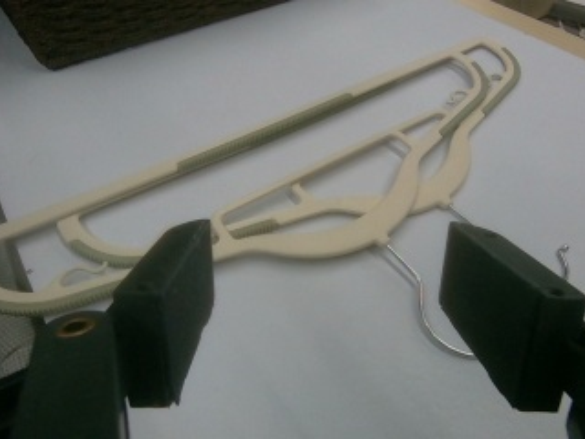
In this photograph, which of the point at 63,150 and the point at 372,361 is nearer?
the point at 372,361

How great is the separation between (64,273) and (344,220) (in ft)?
0.540

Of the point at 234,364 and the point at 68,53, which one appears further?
the point at 68,53

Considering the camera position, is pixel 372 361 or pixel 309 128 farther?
pixel 309 128

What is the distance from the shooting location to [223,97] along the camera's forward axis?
1.079 feet

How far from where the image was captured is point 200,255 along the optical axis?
92mm

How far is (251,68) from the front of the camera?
0.359 meters

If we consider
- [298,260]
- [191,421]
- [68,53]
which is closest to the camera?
[191,421]

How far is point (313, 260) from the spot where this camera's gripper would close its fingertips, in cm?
11.9

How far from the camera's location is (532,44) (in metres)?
0.404

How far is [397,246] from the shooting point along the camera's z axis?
23.7 centimetres

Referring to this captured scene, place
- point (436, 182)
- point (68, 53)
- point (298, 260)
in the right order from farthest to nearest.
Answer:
point (68, 53), point (436, 182), point (298, 260)

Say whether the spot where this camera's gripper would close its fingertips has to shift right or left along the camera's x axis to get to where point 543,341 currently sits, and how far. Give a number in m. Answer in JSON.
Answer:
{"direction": "right", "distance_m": 0.036}

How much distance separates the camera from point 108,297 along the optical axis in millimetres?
213

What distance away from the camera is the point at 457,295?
0.313 ft

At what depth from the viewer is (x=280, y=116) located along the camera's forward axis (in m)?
0.313

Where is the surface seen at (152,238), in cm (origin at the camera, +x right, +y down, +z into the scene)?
(-8.3, 1.1, 23.6)

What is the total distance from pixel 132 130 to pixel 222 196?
0.327 ft

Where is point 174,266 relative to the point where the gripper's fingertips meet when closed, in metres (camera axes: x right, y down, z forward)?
(-0.032, 0.003, -0.034)

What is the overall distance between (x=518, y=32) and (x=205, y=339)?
445mm

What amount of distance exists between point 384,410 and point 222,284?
10.3 cm

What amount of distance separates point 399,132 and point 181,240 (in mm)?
244

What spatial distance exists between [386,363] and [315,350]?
0.035m

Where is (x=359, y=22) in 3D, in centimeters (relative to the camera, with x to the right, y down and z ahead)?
(7.1, -21.1, 42.4)

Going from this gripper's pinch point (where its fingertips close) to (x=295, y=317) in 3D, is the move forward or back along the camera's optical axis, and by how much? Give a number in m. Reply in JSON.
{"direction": "forward", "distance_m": 0.094}

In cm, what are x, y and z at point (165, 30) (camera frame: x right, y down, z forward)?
(-12.3, -18.4, 38.4)

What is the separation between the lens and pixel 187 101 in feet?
1.063
